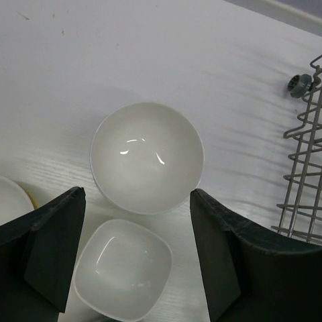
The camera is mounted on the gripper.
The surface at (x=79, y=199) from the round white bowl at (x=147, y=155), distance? About 8.1 inches
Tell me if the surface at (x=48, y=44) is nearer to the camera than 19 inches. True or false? True
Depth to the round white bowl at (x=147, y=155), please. About 13.3 inches
